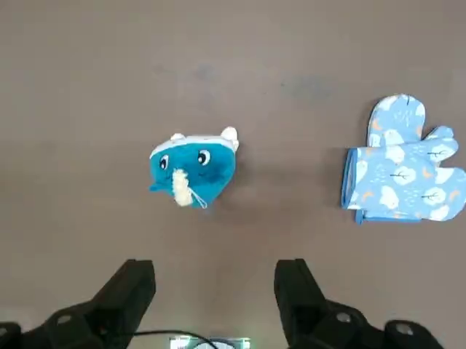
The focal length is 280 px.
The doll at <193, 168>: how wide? 13.4 centimetres, roughly.
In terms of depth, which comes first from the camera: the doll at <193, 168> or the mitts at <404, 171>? It looks like the doll is nearer.
